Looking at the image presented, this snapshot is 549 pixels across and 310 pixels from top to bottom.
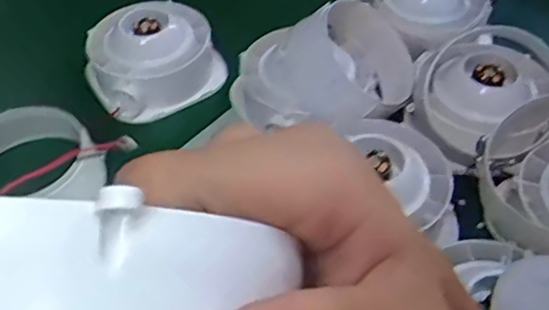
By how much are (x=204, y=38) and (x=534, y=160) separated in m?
0.35

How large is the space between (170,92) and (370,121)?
0.673 ft

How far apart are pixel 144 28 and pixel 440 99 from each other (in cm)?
30.8

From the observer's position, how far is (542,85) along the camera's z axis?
578mm

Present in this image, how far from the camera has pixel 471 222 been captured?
0.52 m

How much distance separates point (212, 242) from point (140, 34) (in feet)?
1.79

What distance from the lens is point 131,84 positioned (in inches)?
23.21

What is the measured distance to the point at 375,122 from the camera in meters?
0.53

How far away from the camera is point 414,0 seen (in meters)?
0.63

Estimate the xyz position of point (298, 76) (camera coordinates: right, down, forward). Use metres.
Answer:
(0.022, -0.072, 0.542)

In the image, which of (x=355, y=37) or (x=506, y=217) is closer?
(x=506, y=217)

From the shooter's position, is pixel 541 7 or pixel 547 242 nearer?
pixel 547 242

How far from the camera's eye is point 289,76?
549 mm

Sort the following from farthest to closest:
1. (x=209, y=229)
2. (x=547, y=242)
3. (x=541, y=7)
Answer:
(x=541, y=7) → (x=547, y=242) → (x=209, y=229)

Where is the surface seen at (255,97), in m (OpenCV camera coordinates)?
(-0.019, -0.055, 0.566)

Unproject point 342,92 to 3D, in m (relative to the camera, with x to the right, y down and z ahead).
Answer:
(0.061, -0.056, 0.527)

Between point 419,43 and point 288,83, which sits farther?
point 419,43

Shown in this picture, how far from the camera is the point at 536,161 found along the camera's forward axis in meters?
0.49

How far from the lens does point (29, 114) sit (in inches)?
21.24

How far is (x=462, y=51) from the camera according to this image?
587mm

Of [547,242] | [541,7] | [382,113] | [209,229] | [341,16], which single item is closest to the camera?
[209,229]

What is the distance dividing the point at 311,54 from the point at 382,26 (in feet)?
0.32

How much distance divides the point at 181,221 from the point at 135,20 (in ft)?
1.84
